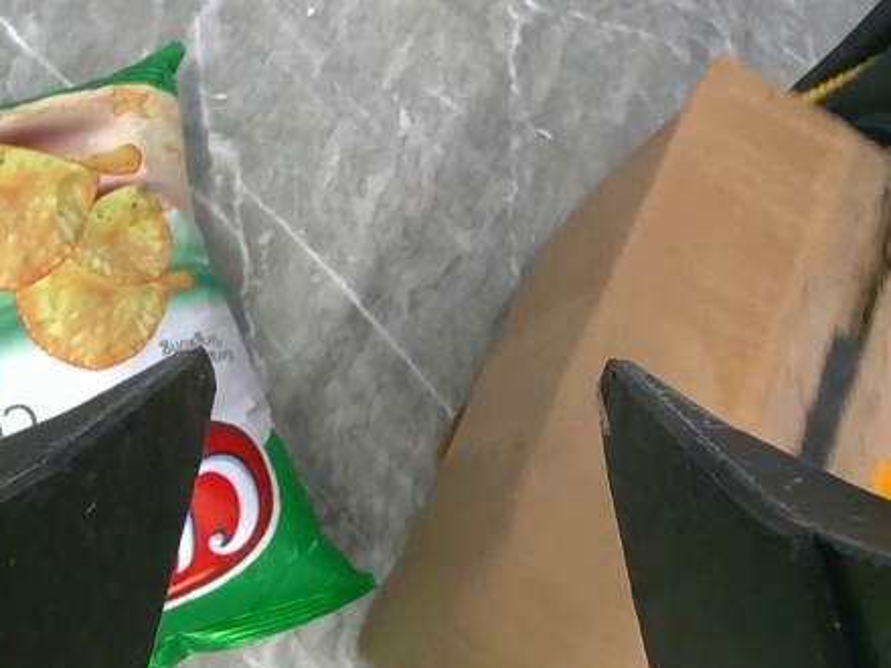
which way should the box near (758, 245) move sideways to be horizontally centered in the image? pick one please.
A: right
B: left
B
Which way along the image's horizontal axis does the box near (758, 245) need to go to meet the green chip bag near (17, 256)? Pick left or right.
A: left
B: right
A
